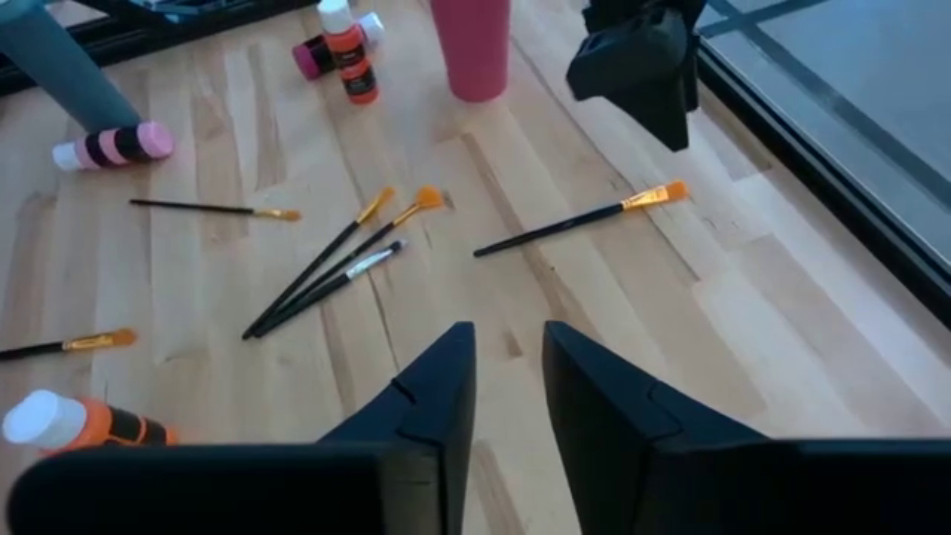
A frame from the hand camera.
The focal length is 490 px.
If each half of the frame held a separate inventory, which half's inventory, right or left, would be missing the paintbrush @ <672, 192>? left
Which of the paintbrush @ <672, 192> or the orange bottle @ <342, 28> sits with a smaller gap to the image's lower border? the paintbrush
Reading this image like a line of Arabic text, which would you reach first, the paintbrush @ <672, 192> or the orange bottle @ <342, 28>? the paintbrush
